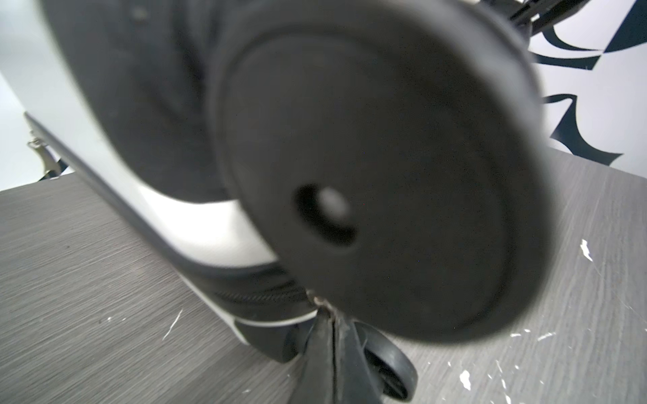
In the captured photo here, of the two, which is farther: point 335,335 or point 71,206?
point 71,206

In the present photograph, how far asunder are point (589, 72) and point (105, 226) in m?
0.853

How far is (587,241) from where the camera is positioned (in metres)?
0.286

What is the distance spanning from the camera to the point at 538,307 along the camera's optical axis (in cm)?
21.9

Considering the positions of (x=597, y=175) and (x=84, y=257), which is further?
(x=597, y=175)

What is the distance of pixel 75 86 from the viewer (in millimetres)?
73

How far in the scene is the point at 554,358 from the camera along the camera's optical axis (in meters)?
0.186

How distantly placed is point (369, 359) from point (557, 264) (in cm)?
26.5

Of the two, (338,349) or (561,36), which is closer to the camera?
(338,349)

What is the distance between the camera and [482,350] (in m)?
0.189

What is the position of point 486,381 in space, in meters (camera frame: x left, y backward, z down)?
(-0.119, -0.173, 0.134)

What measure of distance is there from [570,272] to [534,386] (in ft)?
0.481

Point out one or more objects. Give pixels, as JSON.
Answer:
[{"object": "big wheel", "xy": [385, 192]}, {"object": "zip", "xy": [258, 297]}]

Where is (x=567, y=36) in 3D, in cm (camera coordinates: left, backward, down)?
(-47.7, -45.4, -29.7)

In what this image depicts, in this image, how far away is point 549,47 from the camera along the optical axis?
478 mm

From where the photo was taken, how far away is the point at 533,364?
183 mm

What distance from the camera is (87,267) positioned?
232 mm

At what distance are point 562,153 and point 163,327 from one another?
2.335 feet
